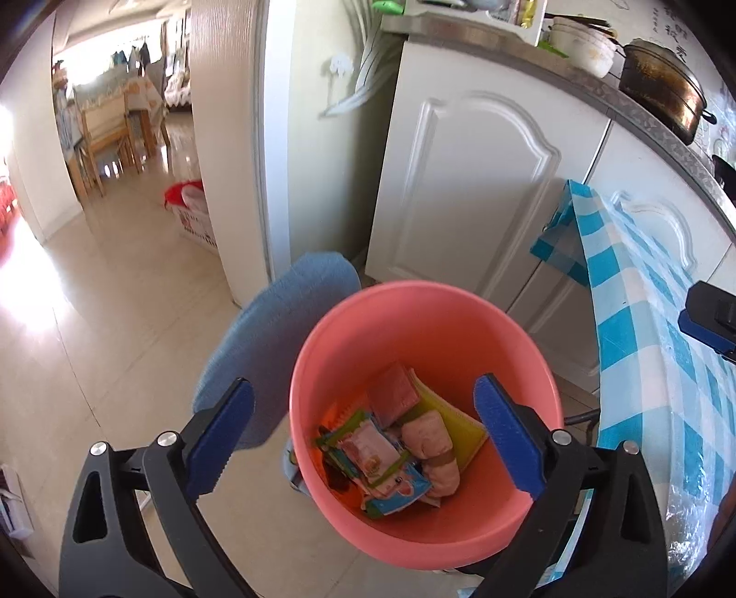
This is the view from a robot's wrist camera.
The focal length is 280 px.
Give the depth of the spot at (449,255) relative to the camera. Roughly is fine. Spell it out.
Sixty-four centimetres
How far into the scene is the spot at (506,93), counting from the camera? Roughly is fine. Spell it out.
Thirty-four centimetres
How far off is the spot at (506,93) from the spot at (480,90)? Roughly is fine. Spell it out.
Five centimetres
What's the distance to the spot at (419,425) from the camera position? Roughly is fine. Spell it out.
Twenty-six centimetres
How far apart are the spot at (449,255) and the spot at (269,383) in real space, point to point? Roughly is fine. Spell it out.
Fifty-two centimetres
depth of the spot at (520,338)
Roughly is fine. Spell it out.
Twenty-two centimetres
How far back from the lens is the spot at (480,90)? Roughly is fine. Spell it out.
Thirty-six centimetres
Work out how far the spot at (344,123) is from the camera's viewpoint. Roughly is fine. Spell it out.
Fifty-one centimetres
